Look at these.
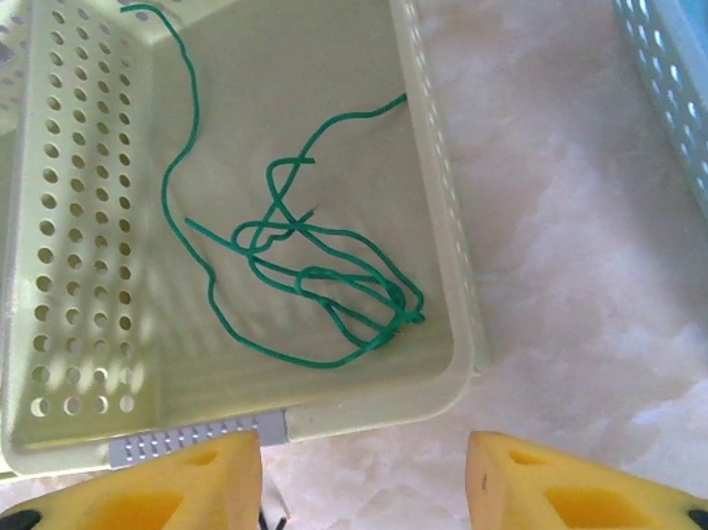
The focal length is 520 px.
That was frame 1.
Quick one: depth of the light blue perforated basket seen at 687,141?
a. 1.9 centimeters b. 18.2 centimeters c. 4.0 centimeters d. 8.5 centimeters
b
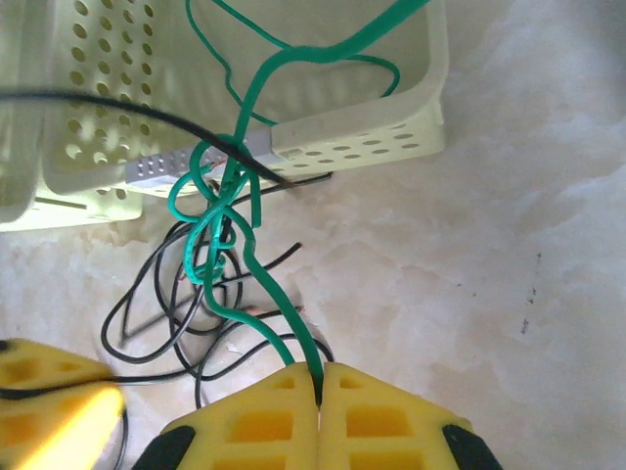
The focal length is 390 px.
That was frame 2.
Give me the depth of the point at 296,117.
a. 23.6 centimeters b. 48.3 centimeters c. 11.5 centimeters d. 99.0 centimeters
a
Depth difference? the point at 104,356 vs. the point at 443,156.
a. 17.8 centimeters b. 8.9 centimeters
b
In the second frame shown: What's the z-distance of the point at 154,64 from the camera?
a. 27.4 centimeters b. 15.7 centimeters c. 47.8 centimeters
a
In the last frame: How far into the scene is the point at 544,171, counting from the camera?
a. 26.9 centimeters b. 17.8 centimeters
b
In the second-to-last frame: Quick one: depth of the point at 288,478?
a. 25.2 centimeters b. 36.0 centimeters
a
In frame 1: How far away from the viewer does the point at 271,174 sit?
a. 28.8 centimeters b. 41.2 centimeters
a
